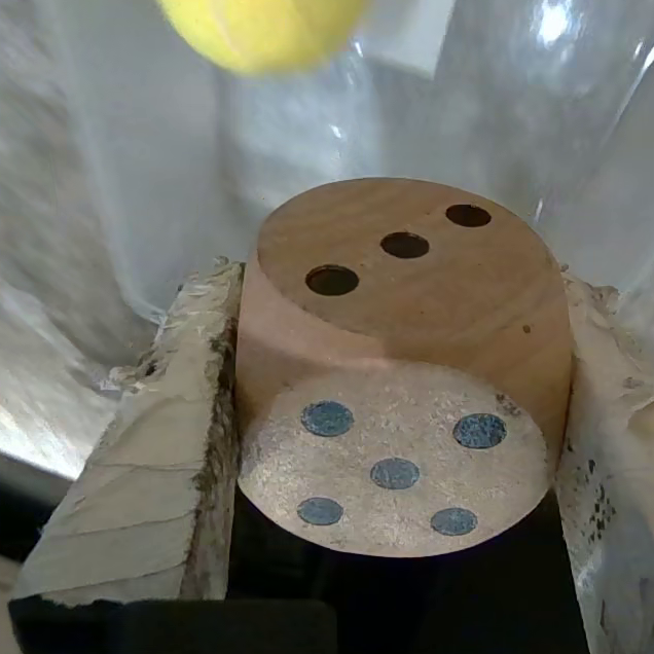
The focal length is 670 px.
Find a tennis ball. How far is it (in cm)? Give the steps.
Position in the image: (263, 7)
Edges: (165, 13), (362, 13)
Apparent size = 362 - 165 = 197 px
Physical size: about 5.6 cm
Distance = focal length * physical size / apparent size = 670 * 5.6 / 197 = 19.0 cm
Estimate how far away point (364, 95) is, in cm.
27.3
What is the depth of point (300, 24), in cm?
17.8
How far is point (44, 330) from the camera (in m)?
0.584
